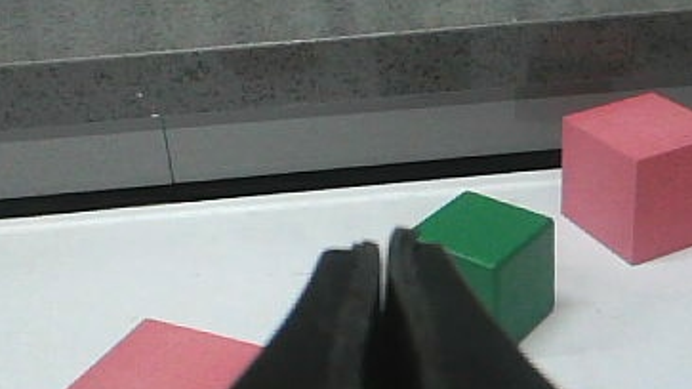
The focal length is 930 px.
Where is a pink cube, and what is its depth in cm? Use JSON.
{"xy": [643, 161], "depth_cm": 44.4}
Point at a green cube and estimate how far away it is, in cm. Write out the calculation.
Location: (500, 243)
Edge pixels: (455, 196), (553, 303)
Size in the image = sqrt((553 - 455)**2 + (303 - 196)**2) = 145 px
Actual size ~ 6.6 cm
Depth = focal length * actual size / size in the image = 930 * 6.6 / 145 = 42.3 cm
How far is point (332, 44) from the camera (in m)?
0.53
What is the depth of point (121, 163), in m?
0.56
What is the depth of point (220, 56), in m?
0.53
